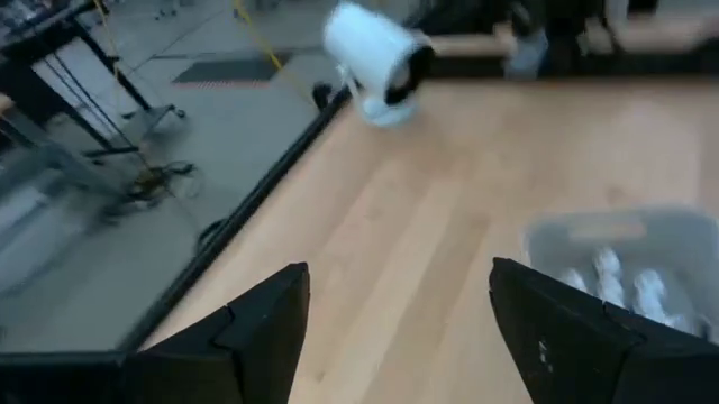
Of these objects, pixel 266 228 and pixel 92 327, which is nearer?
pixel 266 228

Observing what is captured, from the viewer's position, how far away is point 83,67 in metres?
2.84

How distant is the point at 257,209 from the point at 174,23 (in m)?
4.68

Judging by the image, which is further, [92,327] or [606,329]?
[92,327]

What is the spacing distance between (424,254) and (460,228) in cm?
5.5

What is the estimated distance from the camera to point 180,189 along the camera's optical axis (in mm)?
2129

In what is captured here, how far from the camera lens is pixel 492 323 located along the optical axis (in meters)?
0.36

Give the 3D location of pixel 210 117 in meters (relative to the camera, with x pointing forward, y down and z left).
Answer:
(2.600, -0.635, 1.091)

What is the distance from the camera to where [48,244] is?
2.21 m

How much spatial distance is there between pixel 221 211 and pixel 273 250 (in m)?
1.48

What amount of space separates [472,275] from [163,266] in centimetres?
174.0

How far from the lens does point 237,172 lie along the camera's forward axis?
2043mm

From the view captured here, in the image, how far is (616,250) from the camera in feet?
1.09

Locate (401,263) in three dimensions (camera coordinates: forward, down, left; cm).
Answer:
(43.4, 6.9, -4.6)

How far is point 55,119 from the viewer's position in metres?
2.09

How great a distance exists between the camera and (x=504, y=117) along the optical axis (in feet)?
1.79

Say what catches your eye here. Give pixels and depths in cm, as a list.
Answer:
- gray bin (629,238): 32.0 cm
- white cylinder (376,56): 50.3 cm
